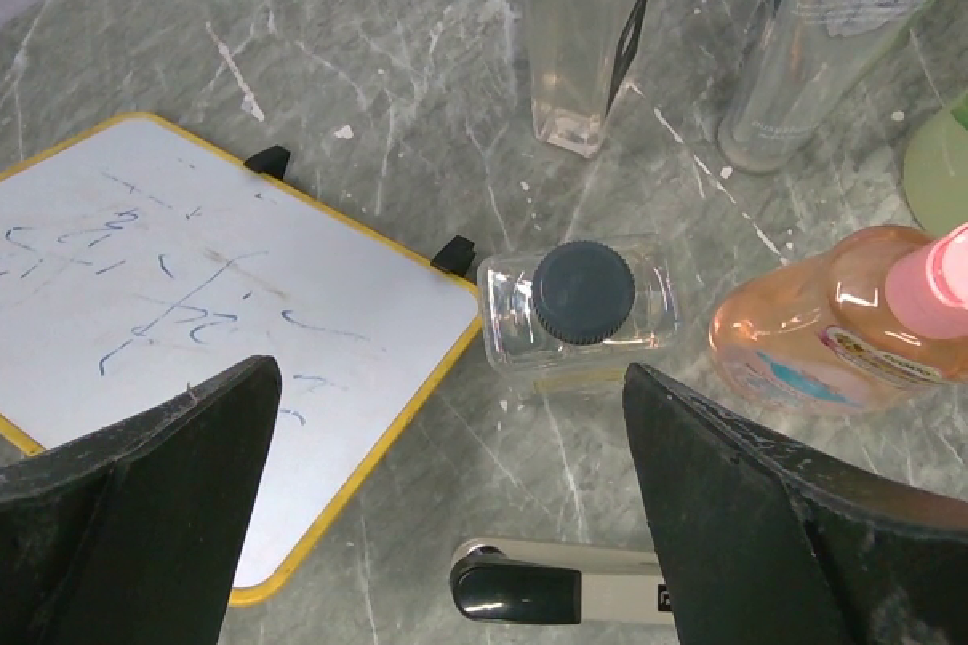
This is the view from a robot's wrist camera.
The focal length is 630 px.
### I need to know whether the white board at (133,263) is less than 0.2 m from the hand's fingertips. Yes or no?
no

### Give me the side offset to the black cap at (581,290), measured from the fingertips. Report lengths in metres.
right by 0.041 m

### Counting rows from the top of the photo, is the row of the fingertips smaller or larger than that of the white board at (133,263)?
larger

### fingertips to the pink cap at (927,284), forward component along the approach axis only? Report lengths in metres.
0.041 m

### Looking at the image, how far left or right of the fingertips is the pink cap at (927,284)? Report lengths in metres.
right by 0.139 m

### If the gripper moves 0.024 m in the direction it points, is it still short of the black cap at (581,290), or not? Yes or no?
yes

